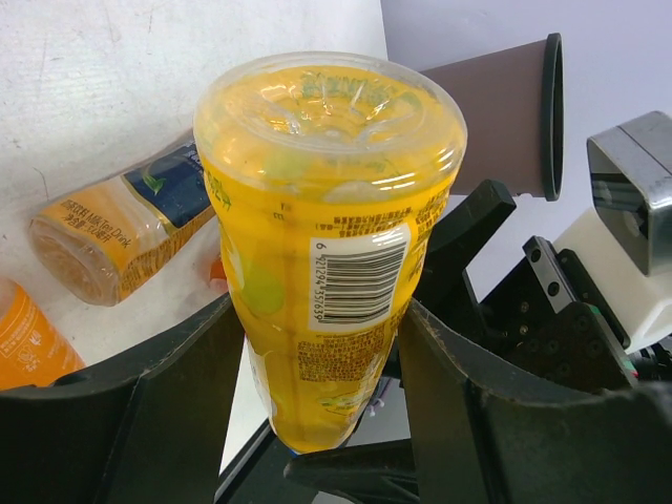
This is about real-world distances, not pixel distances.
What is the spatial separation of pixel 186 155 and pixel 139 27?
104 mm

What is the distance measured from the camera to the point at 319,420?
15.3cm

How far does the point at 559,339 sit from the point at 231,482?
0.370 meters

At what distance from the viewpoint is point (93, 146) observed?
0.270m

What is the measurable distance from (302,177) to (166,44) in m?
0.301

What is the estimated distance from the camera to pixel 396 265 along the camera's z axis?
0.099 metres

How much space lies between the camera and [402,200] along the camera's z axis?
84 millimetres

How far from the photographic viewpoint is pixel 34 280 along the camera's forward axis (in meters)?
0.243

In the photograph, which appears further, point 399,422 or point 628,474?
point 399,422

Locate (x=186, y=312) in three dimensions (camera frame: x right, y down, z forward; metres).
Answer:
(-0.122, 0.046, 0.340)

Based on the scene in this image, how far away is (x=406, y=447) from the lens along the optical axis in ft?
0.482

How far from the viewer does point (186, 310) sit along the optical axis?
1.115 ft

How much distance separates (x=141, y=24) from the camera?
29.4 cm

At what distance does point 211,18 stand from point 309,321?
1.115 feet

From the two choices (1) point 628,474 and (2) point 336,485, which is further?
(2) point 336,485

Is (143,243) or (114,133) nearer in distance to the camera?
(143,243)

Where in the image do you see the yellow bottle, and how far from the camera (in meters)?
[327,242], 0.088 meters

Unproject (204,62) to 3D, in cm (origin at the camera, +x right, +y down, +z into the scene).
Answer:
(-10.9, -16.3, 34.4)
